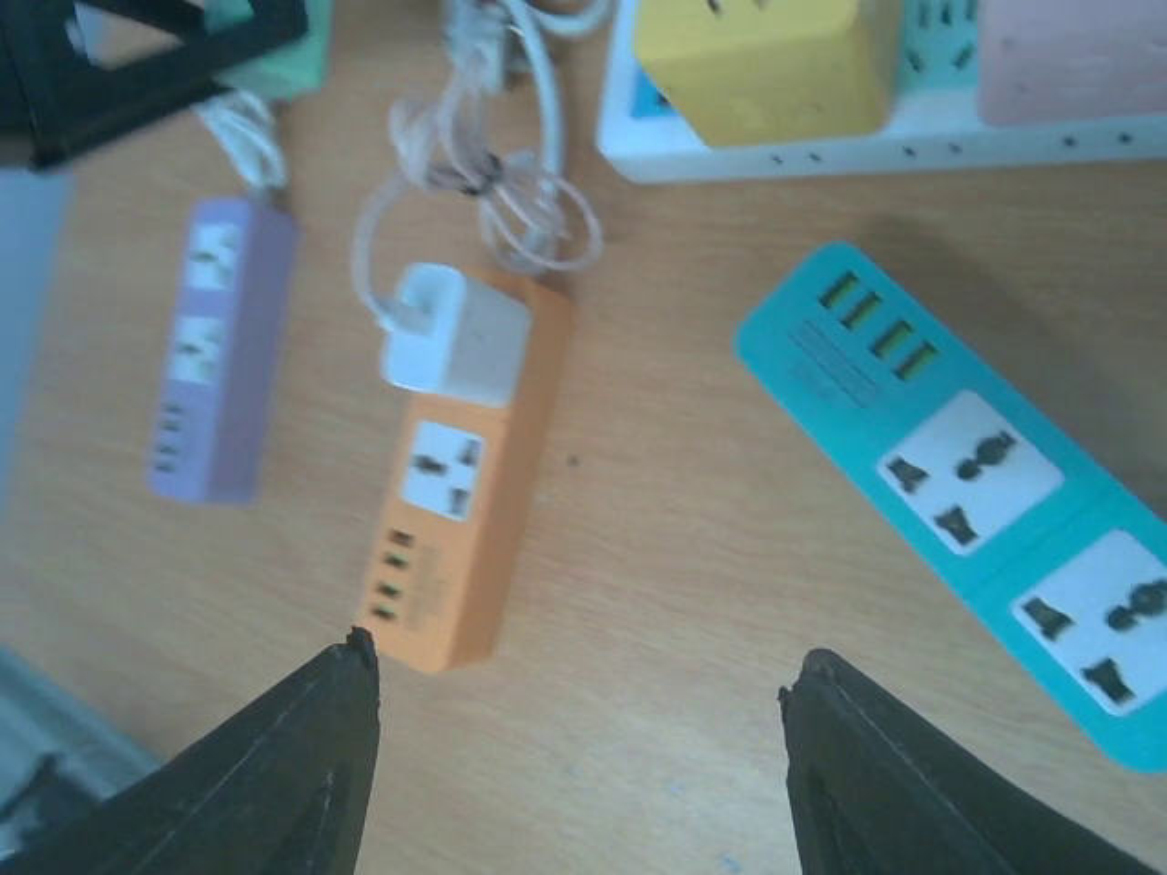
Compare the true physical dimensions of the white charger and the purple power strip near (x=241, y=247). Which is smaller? The white charger
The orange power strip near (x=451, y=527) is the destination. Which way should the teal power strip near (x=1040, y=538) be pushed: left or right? Left
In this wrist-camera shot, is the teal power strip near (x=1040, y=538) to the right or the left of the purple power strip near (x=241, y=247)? Right
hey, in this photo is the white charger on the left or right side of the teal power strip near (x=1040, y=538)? Left
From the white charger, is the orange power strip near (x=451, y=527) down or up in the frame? Down
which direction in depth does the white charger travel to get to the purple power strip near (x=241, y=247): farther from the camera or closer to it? Farther
